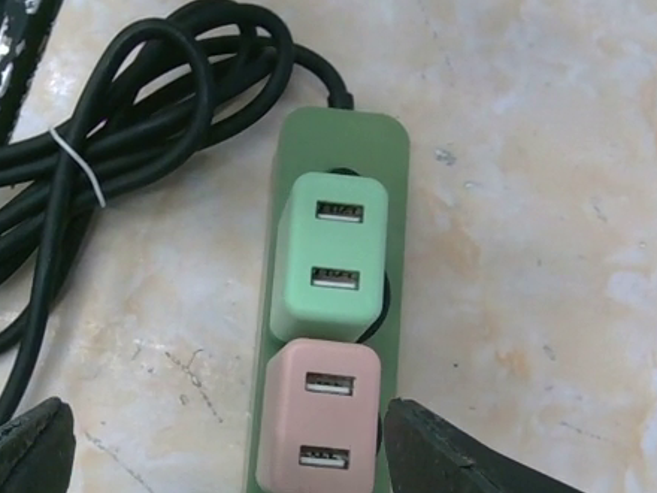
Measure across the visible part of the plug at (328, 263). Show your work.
Real size ≈ 4.3 cm
Edges: (324, 339), (333, 173)
Size in pixels = √((333 - 324)² + (339 - 173)²) = 166 px
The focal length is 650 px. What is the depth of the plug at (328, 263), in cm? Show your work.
Depth = focal length × real size / size in pixels = 650 × 4.3 / 166 = 16.8 cm
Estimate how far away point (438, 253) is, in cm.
24.7
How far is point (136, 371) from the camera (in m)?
0.234
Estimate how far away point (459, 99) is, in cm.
25.9
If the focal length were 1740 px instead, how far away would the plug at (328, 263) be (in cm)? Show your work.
Depth = focal length × real size / size in pixels = 1740 × 4.3 / 166 = 45.1 cm
